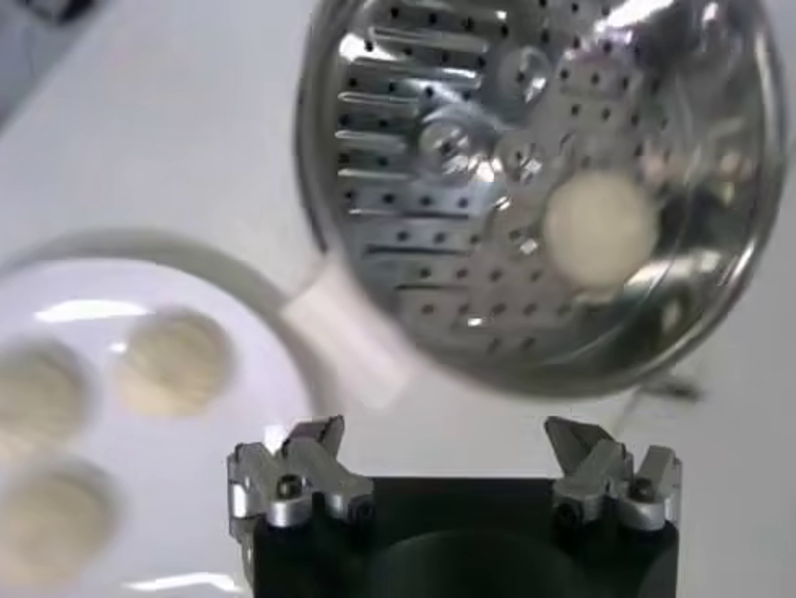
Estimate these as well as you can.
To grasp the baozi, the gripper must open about 7.3 centimetres.
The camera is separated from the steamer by 34.8 centimetres.
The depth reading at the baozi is 34.4 centimetres.
